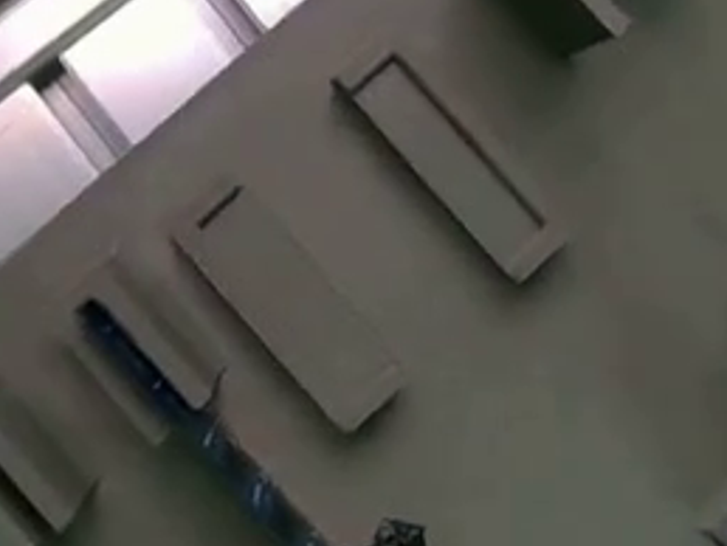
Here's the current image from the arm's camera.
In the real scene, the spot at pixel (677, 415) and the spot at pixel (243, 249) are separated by 0.102 meters, point to point.
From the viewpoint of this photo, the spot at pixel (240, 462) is 0.241 meters away.
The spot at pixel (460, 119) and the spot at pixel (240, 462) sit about 0.086 meters from each other.
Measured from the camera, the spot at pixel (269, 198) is 0.243 meters away.
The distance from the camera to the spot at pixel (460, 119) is 0.234 meters.
